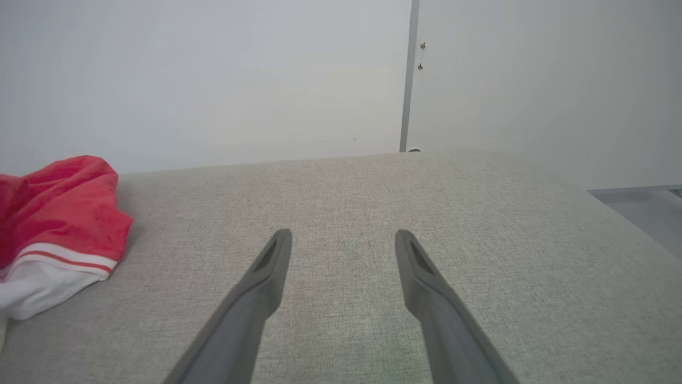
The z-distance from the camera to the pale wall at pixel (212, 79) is 47 centimeters.
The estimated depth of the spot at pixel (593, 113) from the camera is 63 centimeters.
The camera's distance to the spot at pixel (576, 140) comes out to 67 centimeters.
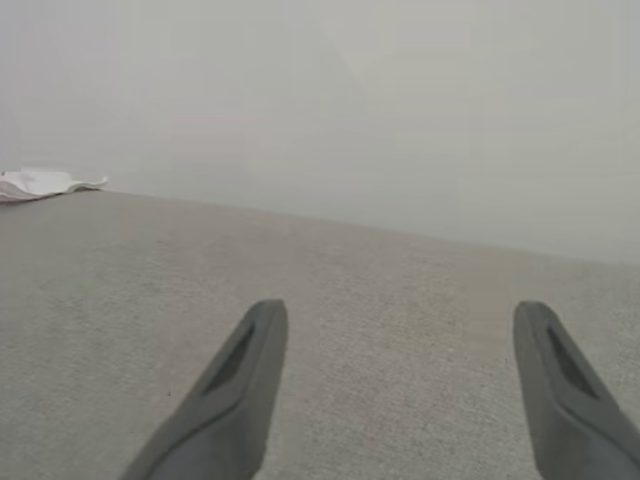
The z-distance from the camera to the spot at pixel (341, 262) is 37 centimeters.
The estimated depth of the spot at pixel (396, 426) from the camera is 23 centimeters.
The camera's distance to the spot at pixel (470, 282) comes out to 33 centimeters.
